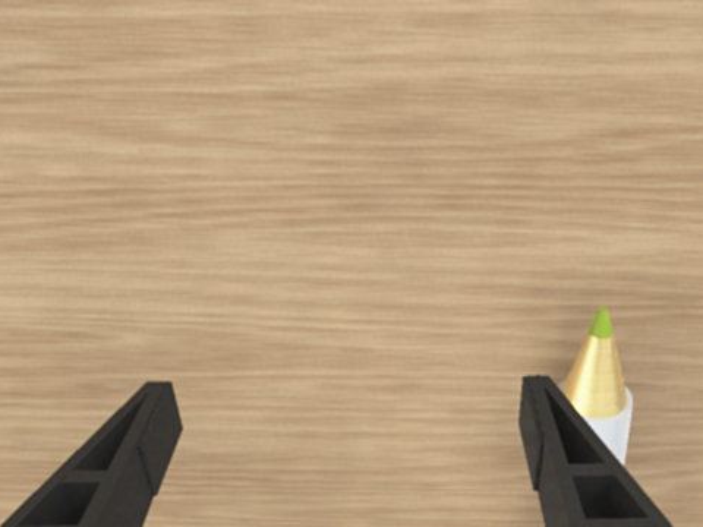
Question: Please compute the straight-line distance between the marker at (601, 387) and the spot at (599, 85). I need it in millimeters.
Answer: approx 61 mm

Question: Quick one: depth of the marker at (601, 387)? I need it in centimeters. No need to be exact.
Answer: 14 cm from the camera.

